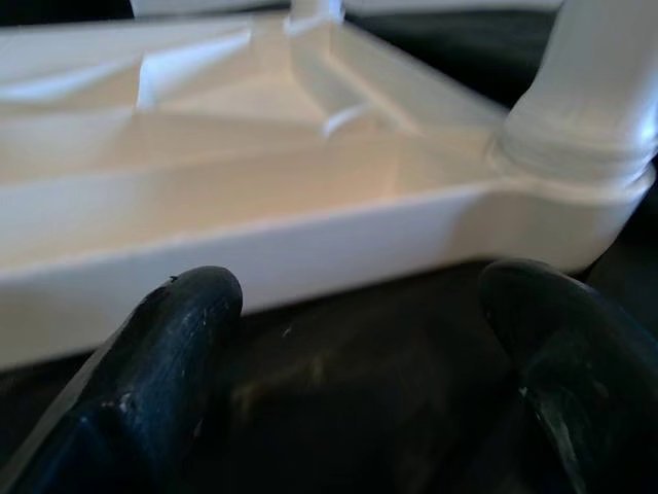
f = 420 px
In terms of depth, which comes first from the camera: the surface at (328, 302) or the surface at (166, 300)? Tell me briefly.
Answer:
The surface at (166, 300) is in front.
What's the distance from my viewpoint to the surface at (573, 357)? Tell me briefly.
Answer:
I'd estimate 6.8 cm.
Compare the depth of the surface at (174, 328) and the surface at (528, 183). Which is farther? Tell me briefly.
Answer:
The surface at (528, 183) is further away.
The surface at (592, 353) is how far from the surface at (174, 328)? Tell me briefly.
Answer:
6.7 cm
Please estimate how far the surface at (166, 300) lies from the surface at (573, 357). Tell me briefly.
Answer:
The distance is about 7.0 cm.
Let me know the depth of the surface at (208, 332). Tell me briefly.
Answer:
7.6 cm or so.
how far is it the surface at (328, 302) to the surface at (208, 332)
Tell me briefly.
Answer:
Estimated: 7.3 cm.
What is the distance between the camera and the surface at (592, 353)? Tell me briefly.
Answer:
I'd estimate 6.5 cm.
